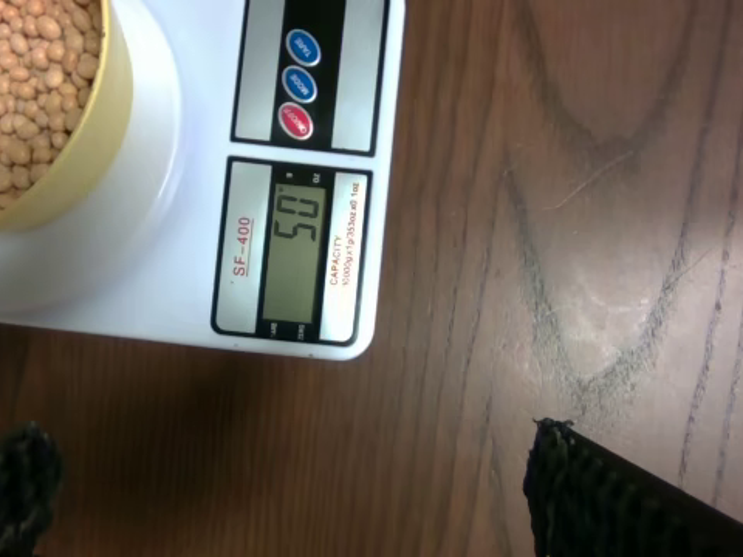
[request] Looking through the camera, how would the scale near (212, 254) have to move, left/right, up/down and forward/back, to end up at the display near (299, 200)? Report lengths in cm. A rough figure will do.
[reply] right 3, up 2, forward 0
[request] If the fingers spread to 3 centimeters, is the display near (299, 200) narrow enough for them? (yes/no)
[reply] Yes.
